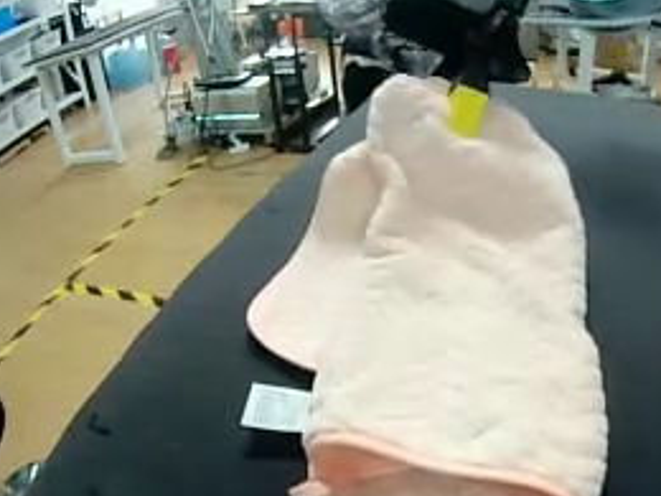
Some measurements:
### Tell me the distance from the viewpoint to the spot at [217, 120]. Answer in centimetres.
roughly 269.2 cm

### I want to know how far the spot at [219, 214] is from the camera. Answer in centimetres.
roughly 217.9 cm

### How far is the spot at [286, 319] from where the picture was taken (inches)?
roughly 15.1 in

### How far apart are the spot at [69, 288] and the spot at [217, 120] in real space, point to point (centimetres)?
roughly 116.8 cm

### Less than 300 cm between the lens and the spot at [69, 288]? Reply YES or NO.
YES

